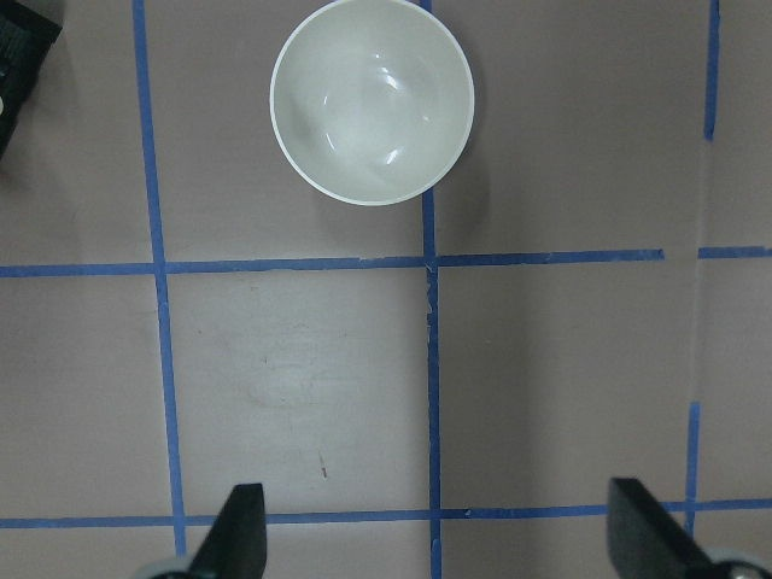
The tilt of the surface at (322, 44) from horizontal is 54 degrees.
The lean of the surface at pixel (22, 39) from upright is 59 degrees.
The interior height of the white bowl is 45 millimetres.
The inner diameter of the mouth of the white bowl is 152 millimetres.
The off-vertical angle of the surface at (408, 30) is 38 degrees.
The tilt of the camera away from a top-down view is 8 degrees.
